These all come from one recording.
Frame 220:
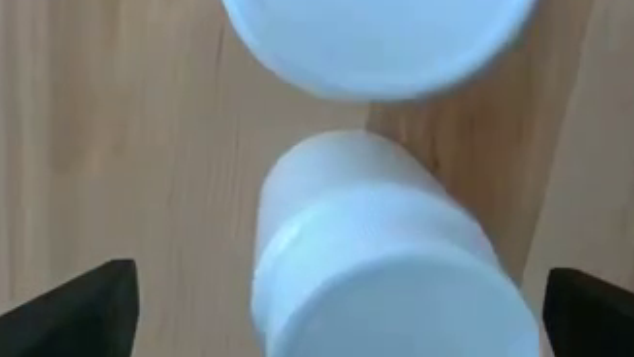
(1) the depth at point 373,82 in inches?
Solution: 2.7 in
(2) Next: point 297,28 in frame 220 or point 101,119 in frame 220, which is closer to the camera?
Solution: point 297,28 in frame 220
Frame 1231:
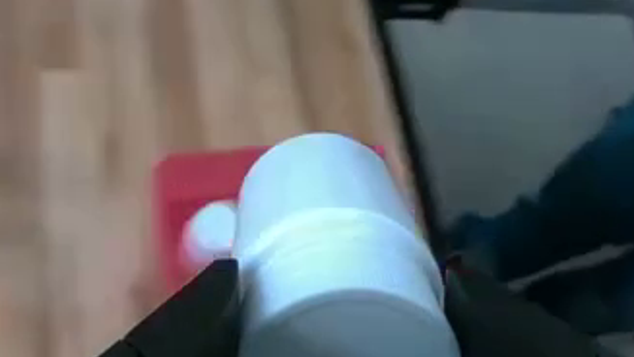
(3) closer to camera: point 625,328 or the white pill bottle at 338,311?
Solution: the white pill bottle at 338,311
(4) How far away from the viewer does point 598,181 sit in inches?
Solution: 37.7 in
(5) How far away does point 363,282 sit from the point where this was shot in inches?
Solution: 3.6 in
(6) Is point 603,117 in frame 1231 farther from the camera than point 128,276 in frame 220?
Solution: yes
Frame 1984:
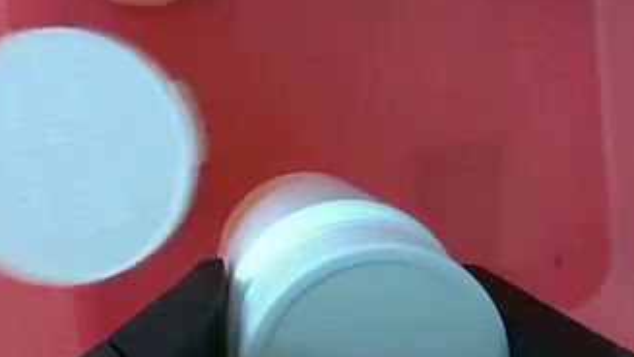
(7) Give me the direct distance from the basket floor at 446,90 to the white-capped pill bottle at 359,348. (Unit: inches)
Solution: 5.0 in
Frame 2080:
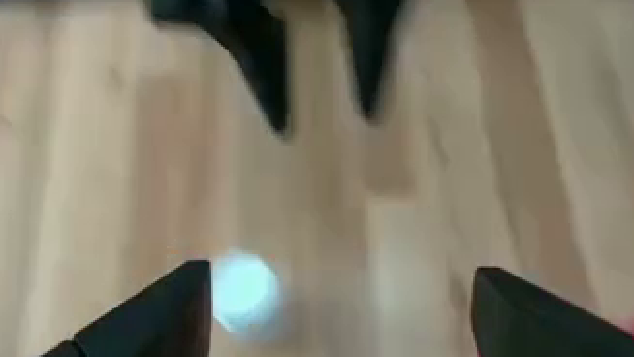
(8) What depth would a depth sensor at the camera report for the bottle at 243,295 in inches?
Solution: 12.8 in
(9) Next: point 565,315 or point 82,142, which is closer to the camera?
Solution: point 565,315
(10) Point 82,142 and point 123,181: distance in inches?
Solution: 1.9 in
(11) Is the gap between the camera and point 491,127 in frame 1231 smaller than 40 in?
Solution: no
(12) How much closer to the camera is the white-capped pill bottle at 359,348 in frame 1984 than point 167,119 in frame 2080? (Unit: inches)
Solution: 15.0 in
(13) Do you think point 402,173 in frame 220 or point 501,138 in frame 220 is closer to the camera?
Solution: point 402,173 in frame 220
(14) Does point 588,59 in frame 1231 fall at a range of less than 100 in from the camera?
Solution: yes
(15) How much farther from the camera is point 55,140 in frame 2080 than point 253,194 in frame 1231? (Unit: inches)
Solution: 12.8 in
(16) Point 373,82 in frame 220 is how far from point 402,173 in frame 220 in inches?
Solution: 1.8 in
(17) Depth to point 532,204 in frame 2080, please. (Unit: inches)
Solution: 16.5 in
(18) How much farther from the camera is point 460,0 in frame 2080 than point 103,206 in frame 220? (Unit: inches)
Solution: 14.0 in
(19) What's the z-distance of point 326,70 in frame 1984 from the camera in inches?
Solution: 7.3 in
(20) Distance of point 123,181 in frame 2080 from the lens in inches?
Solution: 17.3 in
